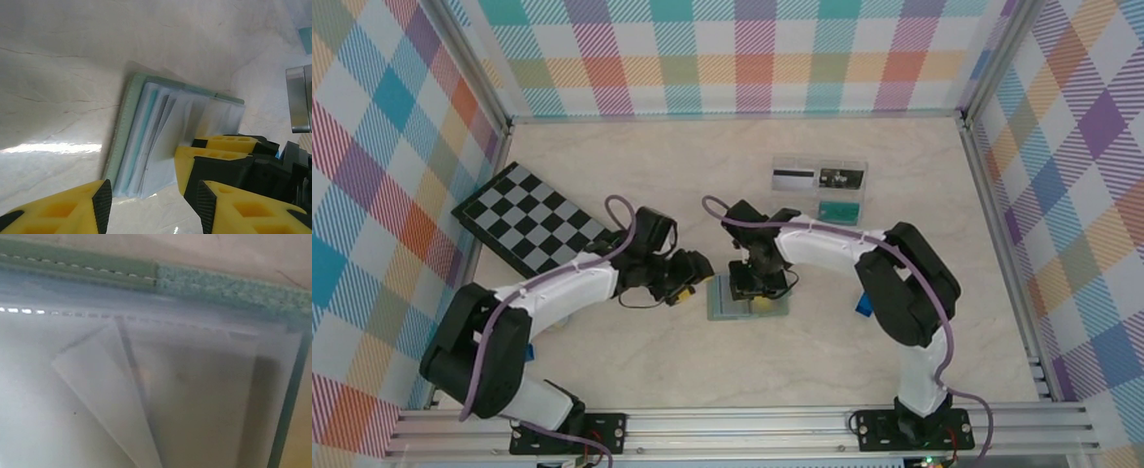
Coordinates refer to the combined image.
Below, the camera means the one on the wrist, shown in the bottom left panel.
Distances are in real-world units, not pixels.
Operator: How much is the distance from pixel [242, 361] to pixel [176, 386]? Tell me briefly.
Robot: The 3D distance between pixel [242, 361] and pixel [176, 386] comes to 13 mm.
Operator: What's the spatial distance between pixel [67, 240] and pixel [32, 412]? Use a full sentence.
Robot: A string stretched from pixel [67, 240] to pixel [32, 412] would measure 34 mm.
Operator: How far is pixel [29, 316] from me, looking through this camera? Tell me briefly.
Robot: The camera sees pixel [29, 316] at a depth of 73 mm.
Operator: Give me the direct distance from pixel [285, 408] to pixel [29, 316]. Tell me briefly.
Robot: From pixel [285, 408] to pixel [29, 316] it is 49 mm.
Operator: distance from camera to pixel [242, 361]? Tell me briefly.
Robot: From the lens, pixel [242, 361] is about 68 mm away.
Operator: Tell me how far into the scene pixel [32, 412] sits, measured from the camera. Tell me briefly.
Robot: Pixel [32, 412] lies at roughly 81 mm from the camera.
